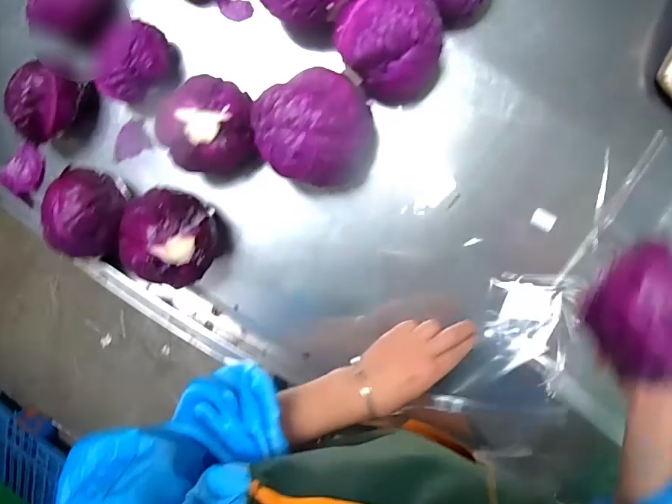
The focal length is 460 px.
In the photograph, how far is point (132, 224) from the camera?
42.9 cm

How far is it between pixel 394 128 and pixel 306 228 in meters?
0.147

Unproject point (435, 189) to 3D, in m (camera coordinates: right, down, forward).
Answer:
(0.108, -0.069, 0.494)

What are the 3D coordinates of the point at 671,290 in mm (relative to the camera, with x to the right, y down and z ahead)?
(214, 23, 238)

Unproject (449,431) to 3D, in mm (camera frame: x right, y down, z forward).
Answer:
(132, 214, 505)

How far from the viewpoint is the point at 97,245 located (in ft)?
1.500

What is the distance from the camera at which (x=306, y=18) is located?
404mm

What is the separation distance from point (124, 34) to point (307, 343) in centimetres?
40.7

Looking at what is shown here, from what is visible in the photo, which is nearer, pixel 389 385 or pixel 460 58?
pixel 389 385

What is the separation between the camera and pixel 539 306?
0.498 meters

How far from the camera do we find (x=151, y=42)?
43.2 centimetres

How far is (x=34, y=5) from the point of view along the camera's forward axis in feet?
1.322

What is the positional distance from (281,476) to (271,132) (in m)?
0.279

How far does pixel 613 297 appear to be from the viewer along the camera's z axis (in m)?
0.266

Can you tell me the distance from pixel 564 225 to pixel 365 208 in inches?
9.03

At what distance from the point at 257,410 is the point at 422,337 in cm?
17.1

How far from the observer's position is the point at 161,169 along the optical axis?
0.512 meters

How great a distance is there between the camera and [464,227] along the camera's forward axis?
1.642 feet

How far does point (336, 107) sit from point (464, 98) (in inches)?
6.84
